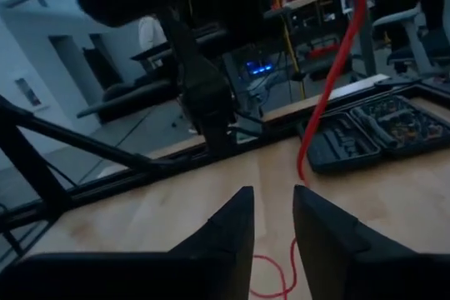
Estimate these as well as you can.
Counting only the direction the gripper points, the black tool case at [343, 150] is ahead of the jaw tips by 26.0 centimetres.
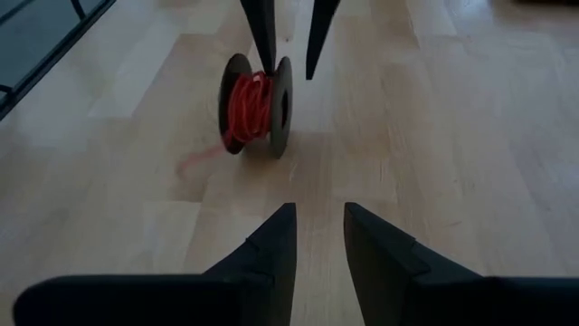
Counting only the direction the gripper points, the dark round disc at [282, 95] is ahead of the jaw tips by 10.7 centimetres.
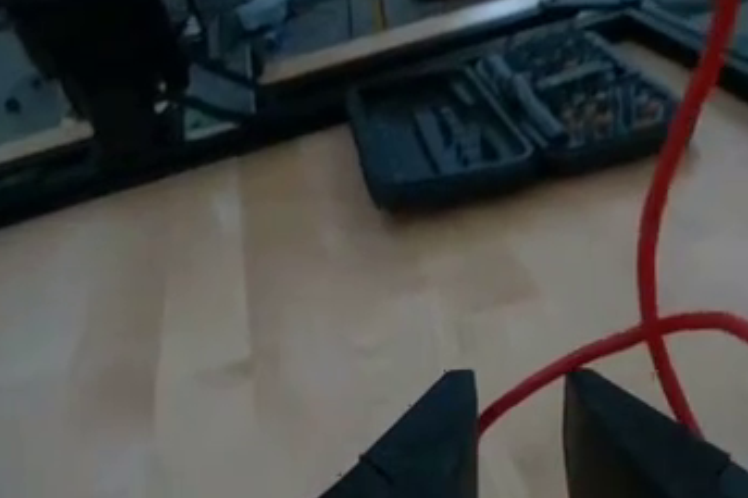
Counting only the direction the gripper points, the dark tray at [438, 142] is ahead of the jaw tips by 32.7 centimetres.
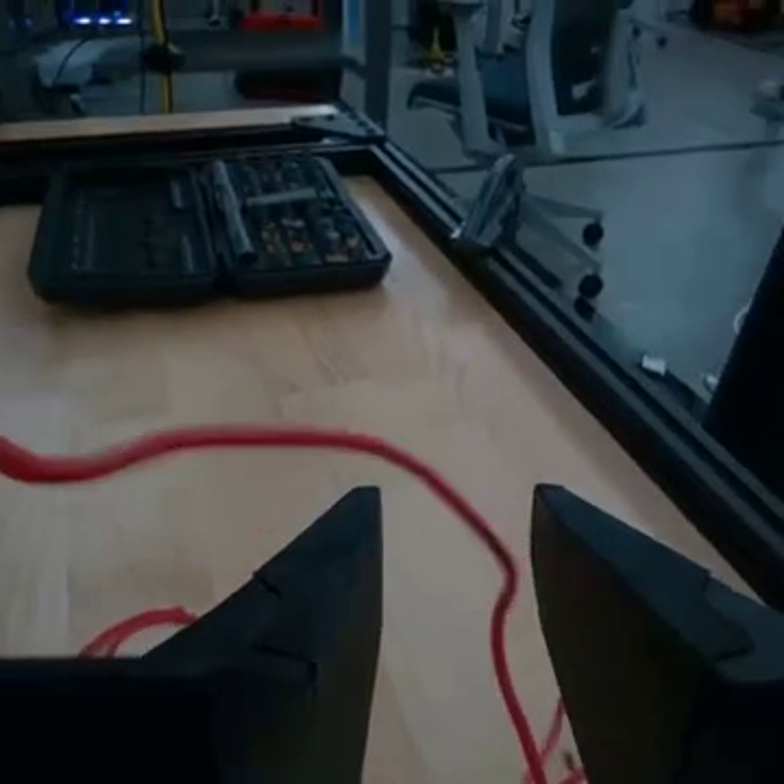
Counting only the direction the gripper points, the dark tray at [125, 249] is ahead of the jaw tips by 30.2 centimetres.
